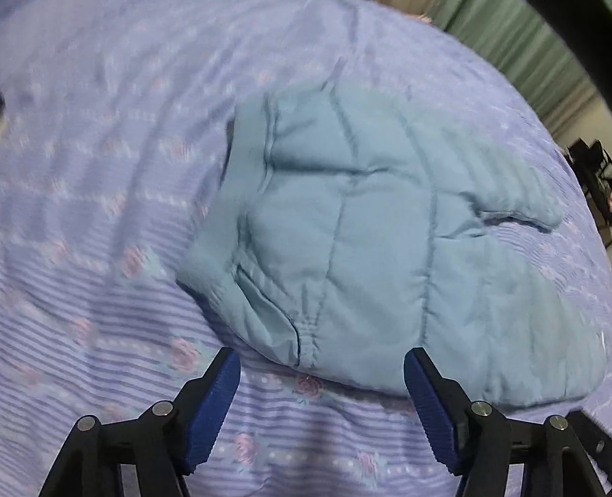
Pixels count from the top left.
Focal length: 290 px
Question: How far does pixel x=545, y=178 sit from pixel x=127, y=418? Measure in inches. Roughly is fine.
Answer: about 29 inches

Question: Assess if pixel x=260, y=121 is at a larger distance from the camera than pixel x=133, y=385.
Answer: yes

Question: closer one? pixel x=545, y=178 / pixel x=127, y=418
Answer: pixel x=127, y=418

